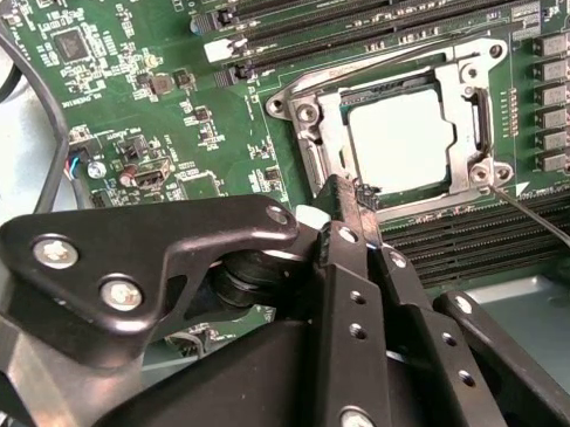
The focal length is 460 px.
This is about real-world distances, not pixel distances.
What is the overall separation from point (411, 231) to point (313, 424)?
174 mm

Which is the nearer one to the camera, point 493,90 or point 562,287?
point 493,90

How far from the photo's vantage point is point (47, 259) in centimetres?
7.2

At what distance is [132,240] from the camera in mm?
84

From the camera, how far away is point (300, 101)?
0.195 m

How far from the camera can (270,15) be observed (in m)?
0.182

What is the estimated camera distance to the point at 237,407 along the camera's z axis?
0.067m

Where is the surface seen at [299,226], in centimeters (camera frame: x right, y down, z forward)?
(0.4, 0.3, 12.4)

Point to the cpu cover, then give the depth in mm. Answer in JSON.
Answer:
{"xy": [315, 128], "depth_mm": 201}

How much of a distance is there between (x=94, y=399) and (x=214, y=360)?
1.8cm

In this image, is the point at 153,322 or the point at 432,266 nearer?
the point at 153,322

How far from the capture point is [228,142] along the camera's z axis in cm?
20.9

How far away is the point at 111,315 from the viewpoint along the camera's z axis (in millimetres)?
69

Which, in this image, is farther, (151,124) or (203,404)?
(151,124)

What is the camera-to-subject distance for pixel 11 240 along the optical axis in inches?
2.85

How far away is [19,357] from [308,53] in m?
0.155

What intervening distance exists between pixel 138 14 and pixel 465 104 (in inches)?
5.41

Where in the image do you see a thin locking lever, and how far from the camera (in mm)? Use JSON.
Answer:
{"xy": [553, 231], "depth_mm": 221}

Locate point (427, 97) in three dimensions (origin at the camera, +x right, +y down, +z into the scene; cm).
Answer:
(5.9, -4.8, 19.1)
